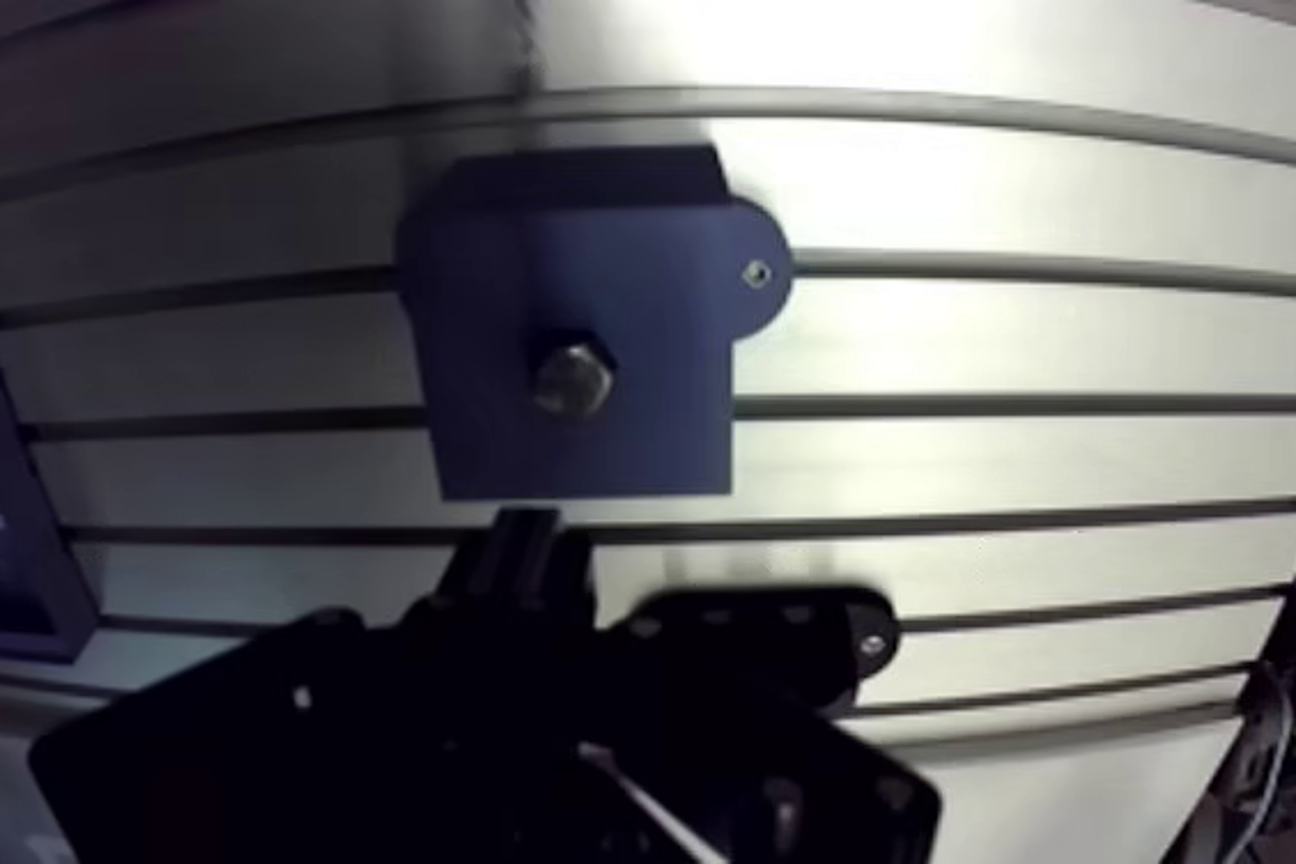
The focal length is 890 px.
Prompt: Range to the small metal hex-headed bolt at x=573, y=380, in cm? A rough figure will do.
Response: 19 centimetres

